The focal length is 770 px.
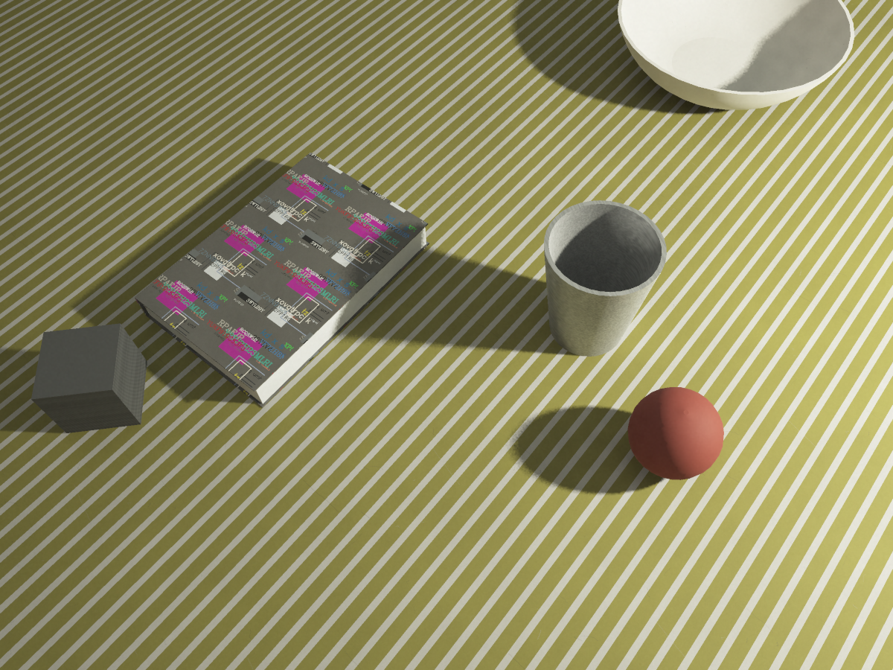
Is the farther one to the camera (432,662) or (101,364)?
(101,364)

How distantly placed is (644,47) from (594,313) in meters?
0.333

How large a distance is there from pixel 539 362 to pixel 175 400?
252 millimetres

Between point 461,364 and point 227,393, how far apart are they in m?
0.163

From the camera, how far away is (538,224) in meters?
0.603

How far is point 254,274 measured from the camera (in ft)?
1.817

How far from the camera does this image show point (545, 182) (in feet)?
2.055

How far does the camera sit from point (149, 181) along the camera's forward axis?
2.093ft

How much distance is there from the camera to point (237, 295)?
0.544 meters

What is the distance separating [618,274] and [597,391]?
8.3 centimetres

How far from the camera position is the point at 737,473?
49.1cm

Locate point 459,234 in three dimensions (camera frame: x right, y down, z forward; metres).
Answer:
(0.010, -0.078, 0.600)

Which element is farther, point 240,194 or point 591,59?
point 591,59

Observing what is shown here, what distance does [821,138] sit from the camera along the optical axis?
646 mm

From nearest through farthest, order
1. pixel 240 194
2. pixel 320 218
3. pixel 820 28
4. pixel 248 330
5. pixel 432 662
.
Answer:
1. pixel 432 662
2. pixel 248 330
3. pixel 320 218
4. pixel 240 194
5. pixel 820 28

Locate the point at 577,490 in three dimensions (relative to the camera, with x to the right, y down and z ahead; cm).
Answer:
(8.3, 9.8, 48.7)

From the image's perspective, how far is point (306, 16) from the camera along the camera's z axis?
0.750 metres
